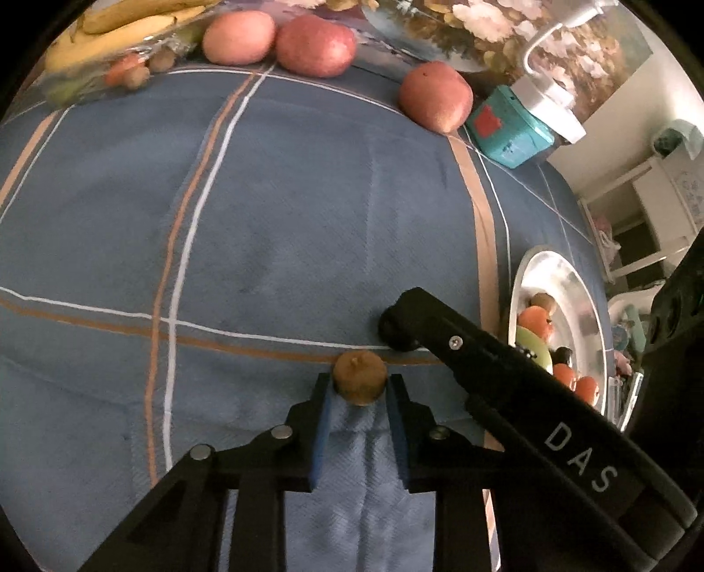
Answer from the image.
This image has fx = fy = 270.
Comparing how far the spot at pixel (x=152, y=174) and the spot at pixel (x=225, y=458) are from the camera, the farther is the spot at pixel (x=152, y=174).
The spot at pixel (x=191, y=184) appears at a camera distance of 4.8 in.
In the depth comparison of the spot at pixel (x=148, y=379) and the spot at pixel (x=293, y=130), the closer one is the spot at pixel (x=148, y=379).
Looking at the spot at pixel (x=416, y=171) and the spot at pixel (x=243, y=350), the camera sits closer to the spot at pixel (x=243, y=350).
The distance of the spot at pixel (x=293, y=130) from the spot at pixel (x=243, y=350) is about 5.9 in.
